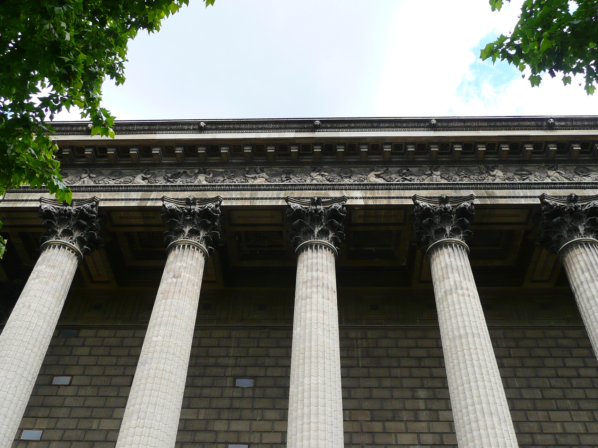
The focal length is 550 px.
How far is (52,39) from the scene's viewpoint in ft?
29.0

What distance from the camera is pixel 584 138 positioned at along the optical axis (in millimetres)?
18027

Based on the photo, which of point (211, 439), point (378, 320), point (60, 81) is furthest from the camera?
point (378, 320)

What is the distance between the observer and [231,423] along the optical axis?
17.1m

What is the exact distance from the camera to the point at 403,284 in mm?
20482

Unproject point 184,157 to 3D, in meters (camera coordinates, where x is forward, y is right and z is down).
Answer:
(18.69, -3.88, -2.24)

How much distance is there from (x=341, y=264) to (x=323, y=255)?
4.73 m

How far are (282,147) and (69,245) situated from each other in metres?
7.35

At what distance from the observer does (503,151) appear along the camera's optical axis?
18153 millimetres

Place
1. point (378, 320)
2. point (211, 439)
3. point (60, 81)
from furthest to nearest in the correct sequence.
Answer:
point (378, 320), point (211, 439), point (60, 81)

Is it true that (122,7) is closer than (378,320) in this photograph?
Yes

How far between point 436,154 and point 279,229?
5.78 meters

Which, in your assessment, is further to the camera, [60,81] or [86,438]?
[86,438]

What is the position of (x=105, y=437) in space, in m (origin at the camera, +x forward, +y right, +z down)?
(16.78, -5.88, 6.49)

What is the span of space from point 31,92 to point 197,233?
7957 mm

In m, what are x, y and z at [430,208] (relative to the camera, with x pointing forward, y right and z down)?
(16.61, 3.97, -0.47)

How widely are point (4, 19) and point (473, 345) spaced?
11553 mm

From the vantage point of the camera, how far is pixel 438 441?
16451 mm

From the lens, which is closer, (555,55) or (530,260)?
(555,55)

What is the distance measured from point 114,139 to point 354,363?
36.0 feet

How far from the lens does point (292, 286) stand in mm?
20516

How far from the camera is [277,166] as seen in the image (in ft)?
60.9

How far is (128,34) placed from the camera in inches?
424
